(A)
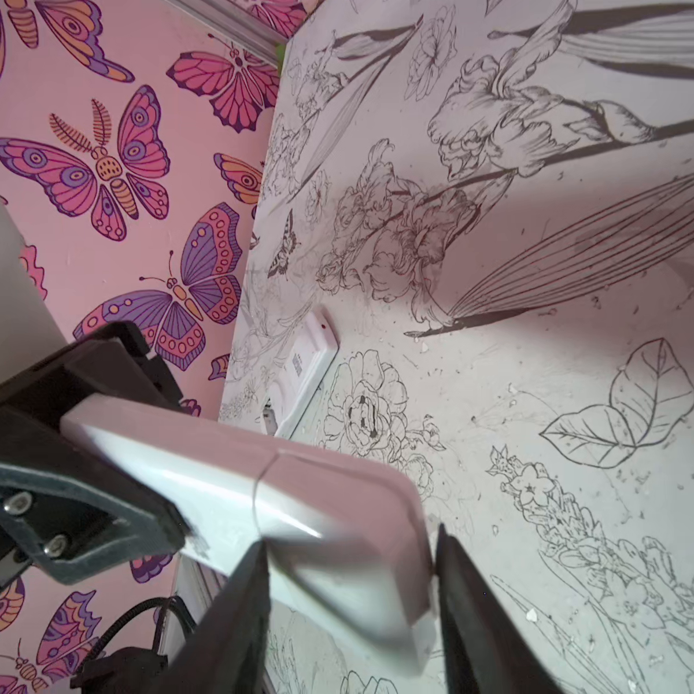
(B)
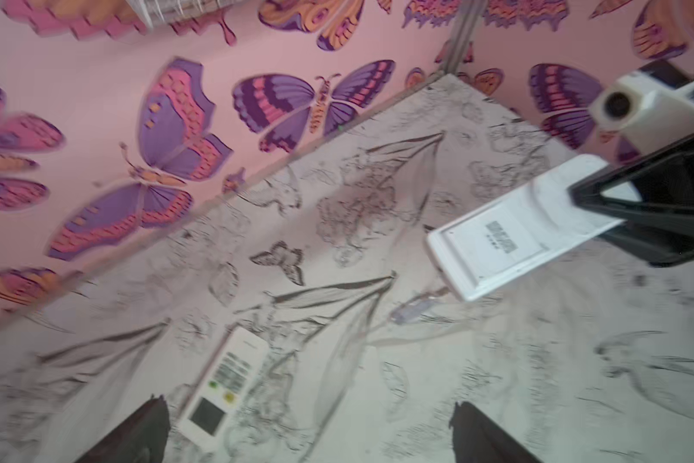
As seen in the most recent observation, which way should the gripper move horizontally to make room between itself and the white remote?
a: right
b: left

a

